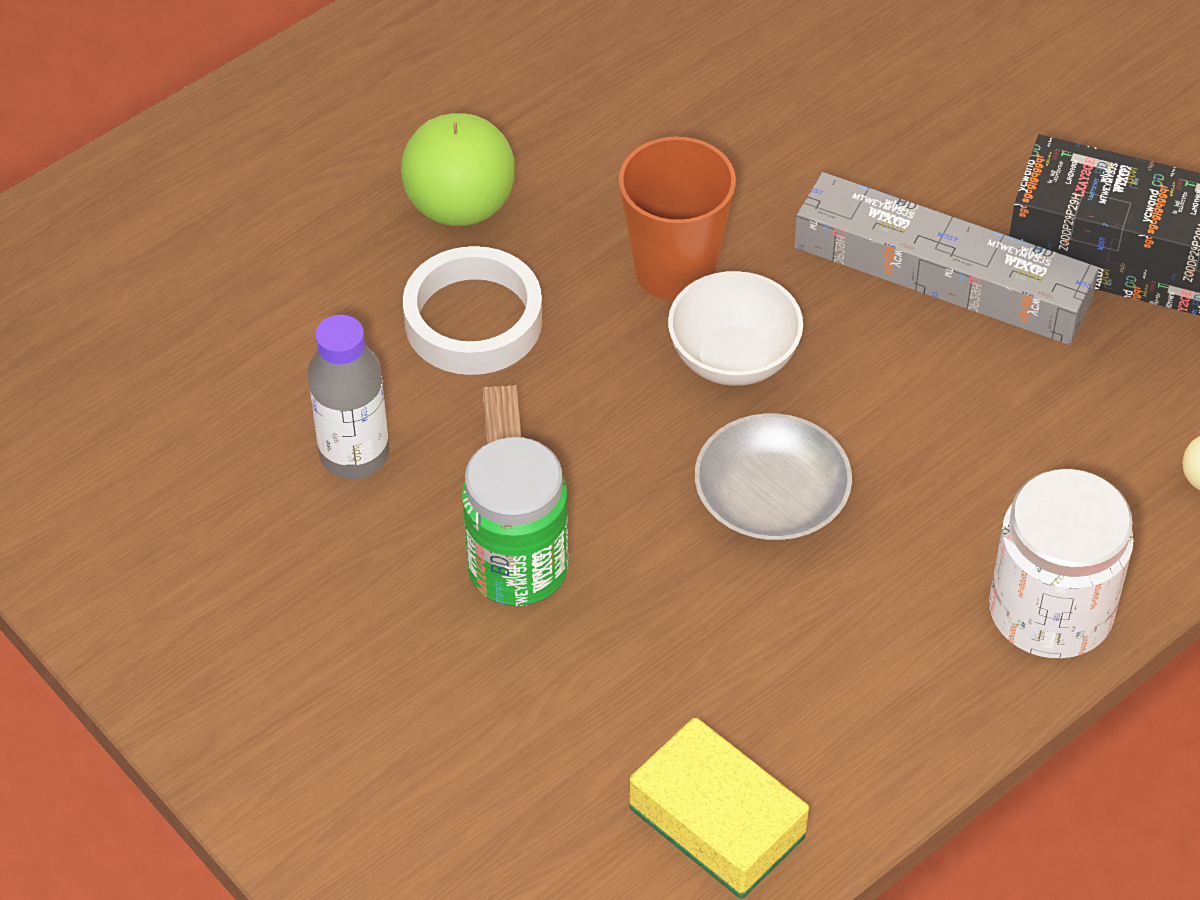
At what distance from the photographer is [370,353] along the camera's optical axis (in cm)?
179.9

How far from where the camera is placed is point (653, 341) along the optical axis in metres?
1.93

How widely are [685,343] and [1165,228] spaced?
33.4 cm

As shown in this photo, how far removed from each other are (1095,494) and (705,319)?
33.2 cm

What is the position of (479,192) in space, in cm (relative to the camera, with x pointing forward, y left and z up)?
(194.7, 8.4, 17.9)

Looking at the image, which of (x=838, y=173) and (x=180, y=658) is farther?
(x=838, y=173)

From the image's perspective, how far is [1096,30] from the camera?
211.1cm

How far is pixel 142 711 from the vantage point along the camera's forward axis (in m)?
1.75

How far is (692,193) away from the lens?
76.66 inches

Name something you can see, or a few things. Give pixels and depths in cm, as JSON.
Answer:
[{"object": "jar", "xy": [1061, 563], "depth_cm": 169.2}, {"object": "bowl", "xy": [735, 327], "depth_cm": 193.3}]

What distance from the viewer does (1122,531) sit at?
170.4 centimetres

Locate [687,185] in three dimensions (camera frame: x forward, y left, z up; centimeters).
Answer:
(194.4, -6.1, 18.3)

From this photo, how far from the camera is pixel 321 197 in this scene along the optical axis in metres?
2.01

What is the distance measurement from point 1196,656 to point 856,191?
108.0 cm

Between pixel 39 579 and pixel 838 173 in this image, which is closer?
pixel 39 579

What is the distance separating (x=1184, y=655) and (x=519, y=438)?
1.32 metres

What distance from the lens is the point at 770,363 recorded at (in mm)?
1910

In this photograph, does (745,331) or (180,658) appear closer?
(180,658)
